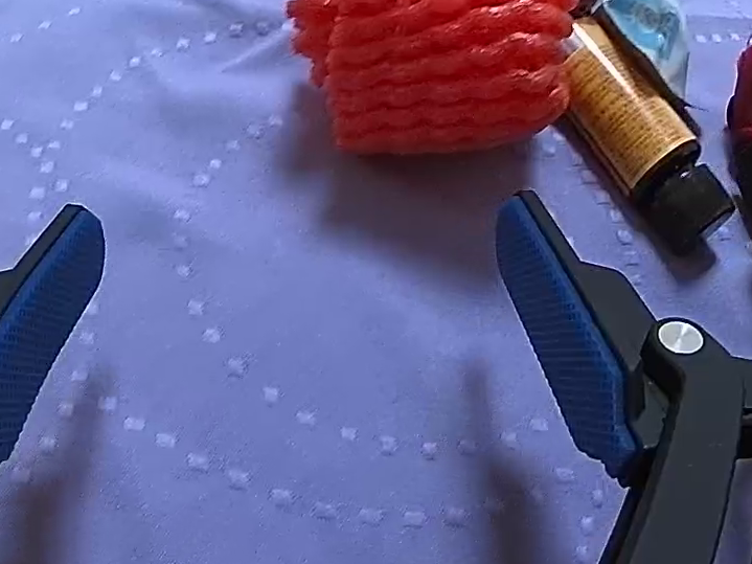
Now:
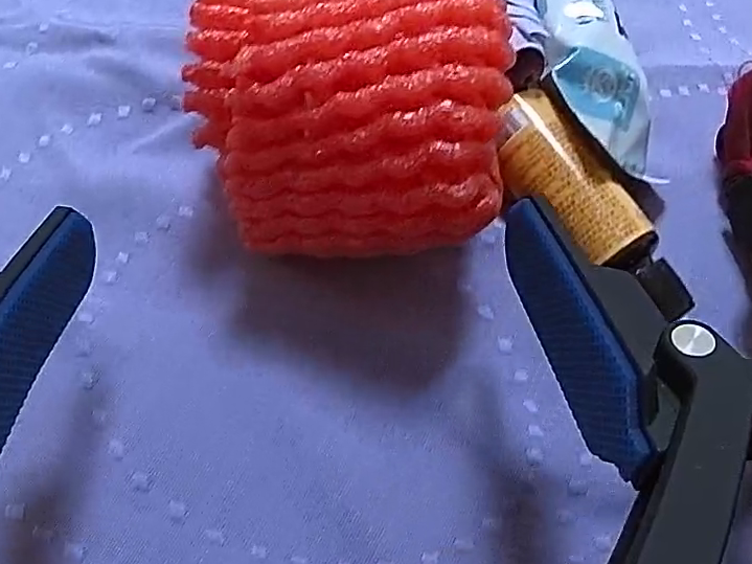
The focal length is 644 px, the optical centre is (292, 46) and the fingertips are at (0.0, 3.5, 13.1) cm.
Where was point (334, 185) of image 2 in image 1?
[426, 75]
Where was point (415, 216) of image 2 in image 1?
[498, 101]
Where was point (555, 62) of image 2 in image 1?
out of view
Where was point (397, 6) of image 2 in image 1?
out of view
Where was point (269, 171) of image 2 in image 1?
[367, 64]
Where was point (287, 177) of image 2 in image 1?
[383, 69]
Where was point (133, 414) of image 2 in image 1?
[228, 305]
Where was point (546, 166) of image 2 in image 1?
[601, 82]
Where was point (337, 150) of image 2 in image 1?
[430, 42]
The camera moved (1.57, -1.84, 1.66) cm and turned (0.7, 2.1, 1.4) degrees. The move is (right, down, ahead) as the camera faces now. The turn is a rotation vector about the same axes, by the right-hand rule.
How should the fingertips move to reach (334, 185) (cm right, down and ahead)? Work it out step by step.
Match in image 1: (426, 75)
Lens distortion: small
With the camera's turn undone = (426, 75) rotated by (-0.7, -2.1, -1.4) degrees = (402, 80)
Parallax in y = 80 - 185 = -105 px
Pixels from centre = 80 - 46 = 34 px
Depth = (focal length * move down - pixels from centre * move ahead) / parallax = (644 * (-1.84) - 34 * 1.66) / (-105) = (-1184.96 - 56.44) / (-105) = -1241.4 / (-105) = 11.8 cm
Right of the camera = (x - centre x) * depth / focal length = (334 - 292) * 11.8 / 644 = 0.8 cm
Down from the camera = (y - centre y) * depth / focal length = (185 - 46) * 11.8 / 644 = 2.5 cm
Offset = (right, down, depth) - fingertips = (0.8, 2.5, 11.8) - (0.0, 3.5, 13.1) = (0.8, -1.0, -1.3) cm
Is that point where the fingertips would close? maybe
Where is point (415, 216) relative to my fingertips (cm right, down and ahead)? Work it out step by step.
Match in image 1: (498, 101)
Lens distortion: small
With the camera's turn undone = (498, 101) rotated by (-0.7, -2.1, -1.4) degrees = (474, 104)
Parallax in y = 104 - 216 = -112 px
Pixels from centre = 104 - 46 = 58 px
Depth = (focal length * move down - pixels from centre * move ahead) / parallax = (644 * (-1.84) - 58 * 1.66) / (-112) = (-1184.96 - 96.28) / (-112) = -1281.24 / (-112) = 11.4 cm
Right of the camera: about 2.3 cm
Down from the camera: about 3.1 cm
Offset = (right, down, depth) - fingertips = (2.3, 3.1, 11.4) - (0.0, 3.5, 13.1) = (2.3, -0.4, -1.7) cm
Is that point where the fingertips would close? maybe
